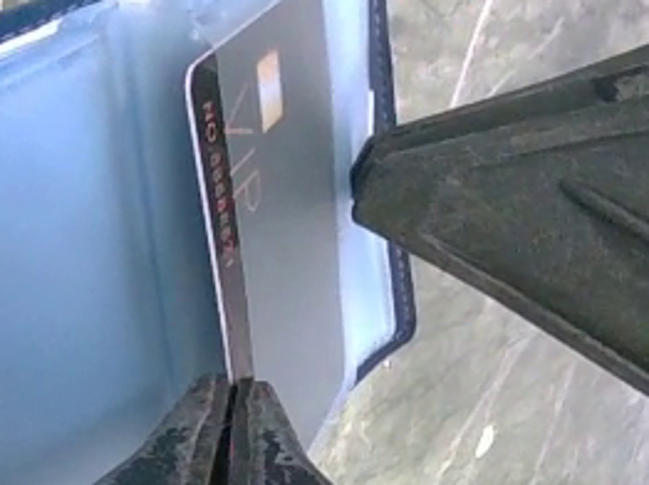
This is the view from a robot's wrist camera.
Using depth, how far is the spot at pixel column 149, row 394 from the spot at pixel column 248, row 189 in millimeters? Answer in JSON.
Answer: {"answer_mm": 37}
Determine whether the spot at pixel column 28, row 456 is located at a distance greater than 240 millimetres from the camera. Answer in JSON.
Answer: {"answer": false}
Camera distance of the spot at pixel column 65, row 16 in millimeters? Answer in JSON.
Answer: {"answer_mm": 135}
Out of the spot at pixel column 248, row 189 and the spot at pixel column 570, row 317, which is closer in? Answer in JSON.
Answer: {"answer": "spot at pixel column 248, row 189"}
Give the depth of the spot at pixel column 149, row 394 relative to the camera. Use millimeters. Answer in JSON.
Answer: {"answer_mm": 153}
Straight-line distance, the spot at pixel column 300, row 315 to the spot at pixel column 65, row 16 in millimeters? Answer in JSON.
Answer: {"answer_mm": 64}
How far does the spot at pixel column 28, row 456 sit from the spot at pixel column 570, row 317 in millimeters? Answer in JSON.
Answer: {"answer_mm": 95}
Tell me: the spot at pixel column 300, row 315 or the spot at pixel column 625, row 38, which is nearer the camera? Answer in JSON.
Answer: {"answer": "spot at pixel column 300, row 315"}
